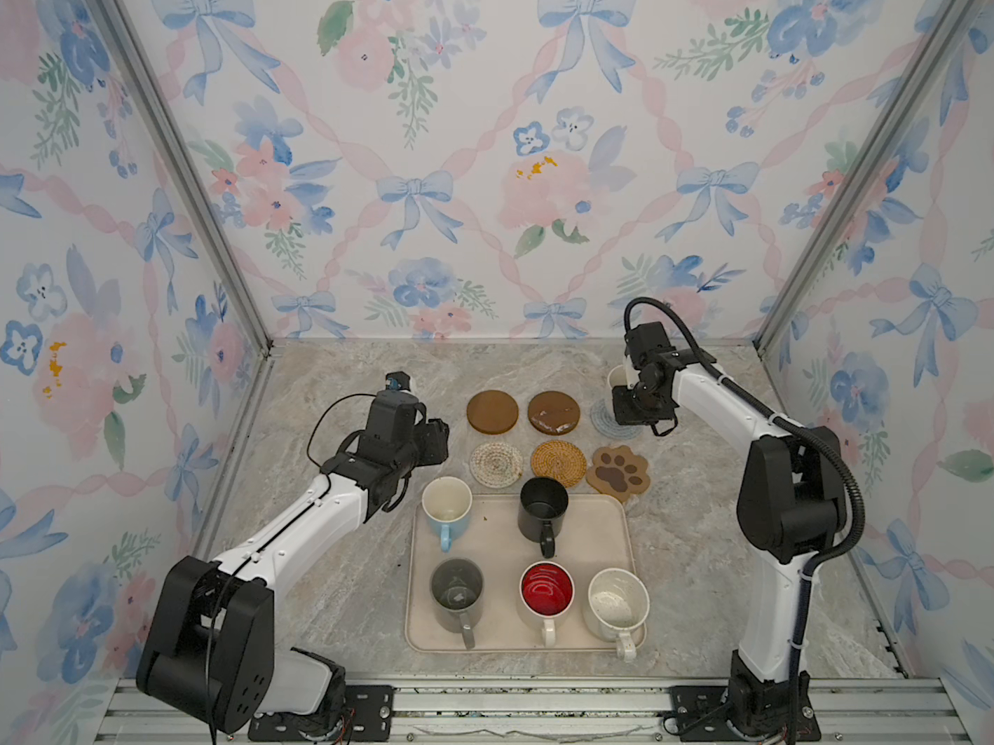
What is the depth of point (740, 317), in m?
1.227
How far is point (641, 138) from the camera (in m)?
0.908
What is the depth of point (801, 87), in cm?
84.4
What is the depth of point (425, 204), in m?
1.006
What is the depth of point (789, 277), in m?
1.122
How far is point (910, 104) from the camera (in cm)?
82.4
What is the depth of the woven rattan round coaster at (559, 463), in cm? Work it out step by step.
Real size ≈ 10.9 cm
Opposite edges: (531, 463), (587, 463)
Size in the image = 587 - 531 = 56 px
Focal length ≈ 520 px
Distance from the camera = focal length * real size / size in the image = 520 * 10.9 / 56 = 101.2 cm
